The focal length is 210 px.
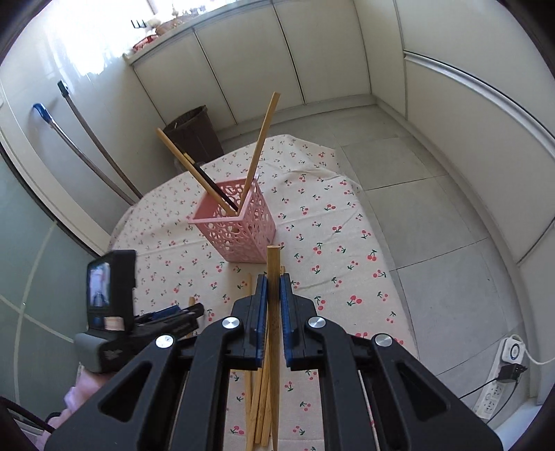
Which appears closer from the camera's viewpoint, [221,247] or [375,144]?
[221,247]

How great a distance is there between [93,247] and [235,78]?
1001 mm

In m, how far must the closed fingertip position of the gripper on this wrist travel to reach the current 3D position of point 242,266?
0.19

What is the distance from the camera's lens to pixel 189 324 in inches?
7.95

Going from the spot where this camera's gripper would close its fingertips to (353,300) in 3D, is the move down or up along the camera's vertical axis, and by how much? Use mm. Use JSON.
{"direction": "down", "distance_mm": 49}

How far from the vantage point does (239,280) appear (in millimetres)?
299

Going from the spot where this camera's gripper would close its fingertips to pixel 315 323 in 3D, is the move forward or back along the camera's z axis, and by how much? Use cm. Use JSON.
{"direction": "back", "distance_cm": 5.2}

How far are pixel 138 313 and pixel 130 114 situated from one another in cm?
96.4

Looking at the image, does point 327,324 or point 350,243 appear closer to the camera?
point 327,324

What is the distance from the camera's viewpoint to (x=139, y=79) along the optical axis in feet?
2.60

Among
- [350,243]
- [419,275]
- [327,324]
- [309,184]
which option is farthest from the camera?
[419,275]

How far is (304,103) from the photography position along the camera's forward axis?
104.2cm

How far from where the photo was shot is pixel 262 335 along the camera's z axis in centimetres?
7.3

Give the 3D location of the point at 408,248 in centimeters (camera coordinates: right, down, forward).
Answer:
(36.9, 5.3, 50.2)

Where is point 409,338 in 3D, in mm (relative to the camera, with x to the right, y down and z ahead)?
(152, 123, 182)

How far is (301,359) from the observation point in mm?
64

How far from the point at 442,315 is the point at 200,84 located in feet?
4.50

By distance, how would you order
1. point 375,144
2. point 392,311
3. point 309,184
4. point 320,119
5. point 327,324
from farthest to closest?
point 320,119 > point 375,144 > point 309,184 > point 392,311 > point 327,324

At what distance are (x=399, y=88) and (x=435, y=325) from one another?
90.2 centimetres

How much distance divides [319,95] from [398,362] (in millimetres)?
1249

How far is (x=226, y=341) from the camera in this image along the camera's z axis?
0.224 feet

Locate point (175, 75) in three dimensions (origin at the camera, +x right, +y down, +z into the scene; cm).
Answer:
(-52.4, -82.1, 82.8)

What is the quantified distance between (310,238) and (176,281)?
235 mm

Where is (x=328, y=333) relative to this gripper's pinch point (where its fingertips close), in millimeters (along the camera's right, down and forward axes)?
(19, 2, -58)

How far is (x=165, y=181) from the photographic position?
39.73 inches

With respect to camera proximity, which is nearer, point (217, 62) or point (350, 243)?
point (350, 243)

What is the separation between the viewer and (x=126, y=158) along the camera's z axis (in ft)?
2.45
